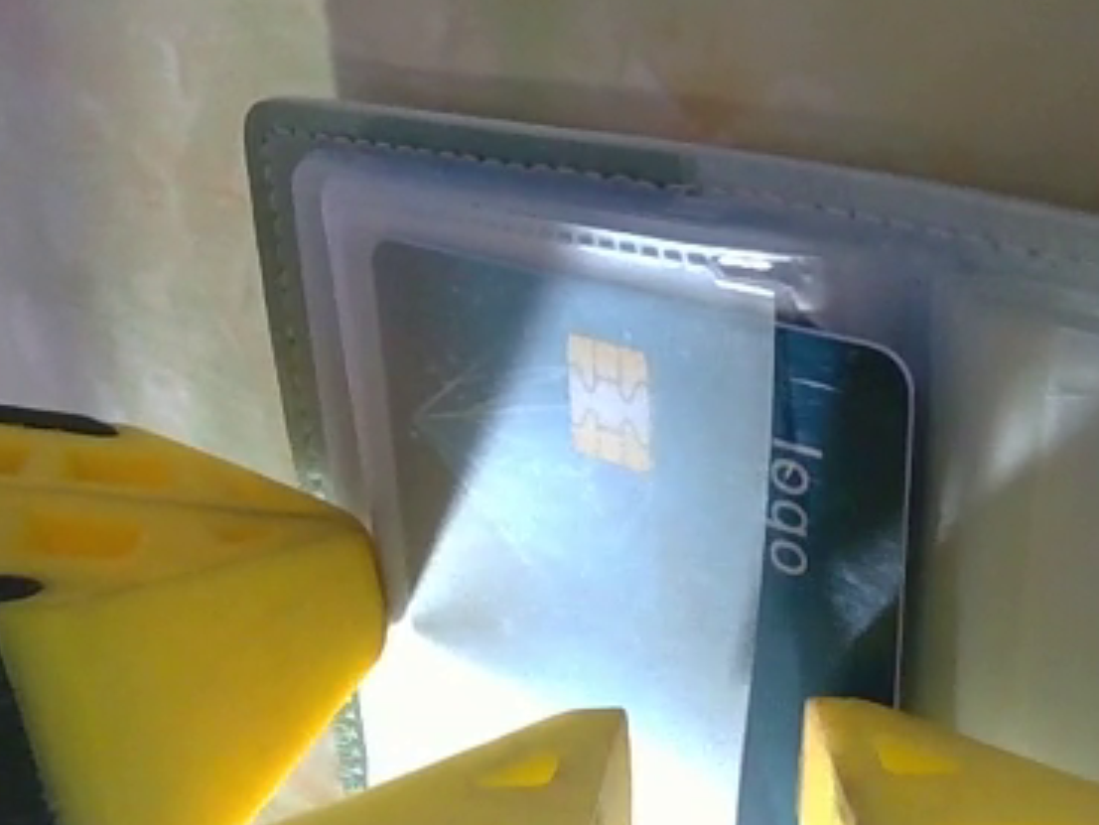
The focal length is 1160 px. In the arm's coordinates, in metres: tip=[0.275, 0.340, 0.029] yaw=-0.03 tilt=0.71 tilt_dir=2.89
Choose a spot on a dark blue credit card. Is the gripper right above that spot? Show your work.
Dark blue credit card: pixel (829, 483)
Where the gripper would land: (769, 720)
Gap right in the picture ≈ 0.005 m
Gap up in the picture ≈ 0.024 m
Picture right, in the arm's axes = (cos(yaw), sin(yaw)) = (cos(-0.03), sin(-0.03)) = (1.000, -0.030)
Picture up, in the arm's axes = (-sin(yaw), cos(yaw)) = (0.030, 1.000)
Move = gap right × picture right + gap up × picture up = 0.005 × (1.000, -0.030) + 0.024 × (0.030, 1.000) = (0.006, 0.024) m
Target = tip + move = (0.275, 0.340) + (0.006, 0.024) = (0.281, 0.364) m
Length of the move = √(0.006² + 0.024²) = 0.025 m
Lined up (within 0.02 m)? 0.025 ≥ 0.02, so no
